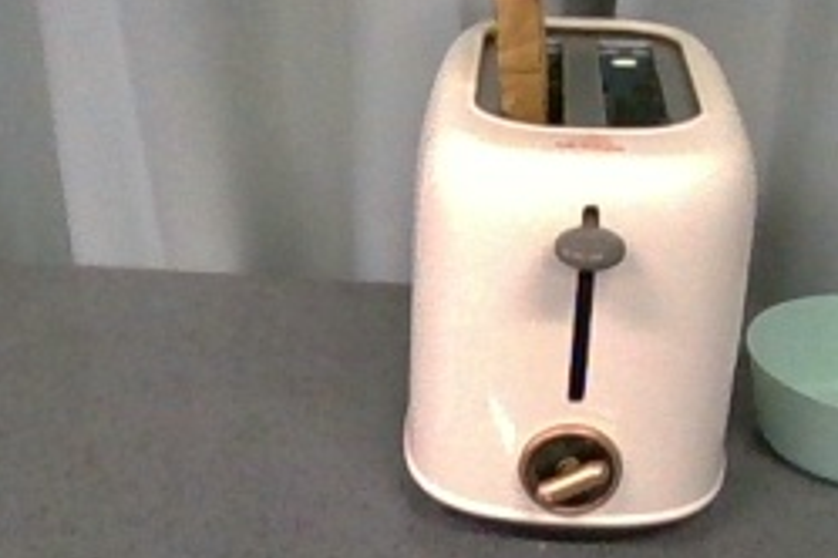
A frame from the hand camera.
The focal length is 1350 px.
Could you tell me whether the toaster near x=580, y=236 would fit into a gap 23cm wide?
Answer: yes
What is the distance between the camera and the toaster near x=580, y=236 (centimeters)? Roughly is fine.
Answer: 46cm
